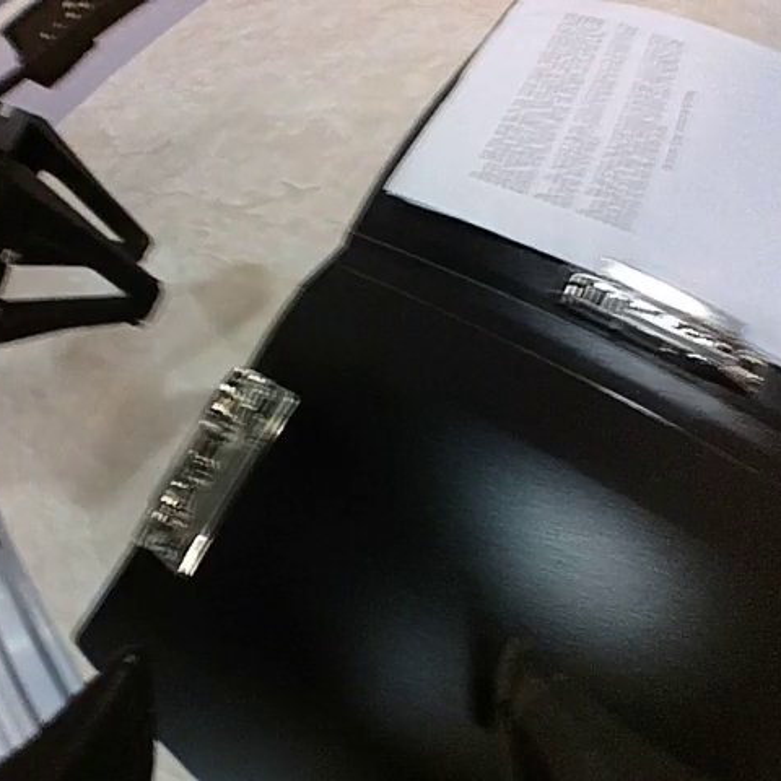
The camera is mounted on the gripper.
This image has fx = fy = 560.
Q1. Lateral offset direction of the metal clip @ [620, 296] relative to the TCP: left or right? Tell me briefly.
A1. Going by the photo, right.

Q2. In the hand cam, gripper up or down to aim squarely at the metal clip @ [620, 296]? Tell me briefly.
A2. The gripper should go up.

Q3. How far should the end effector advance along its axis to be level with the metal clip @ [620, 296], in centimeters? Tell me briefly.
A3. Approximately 14.8 centimetres.

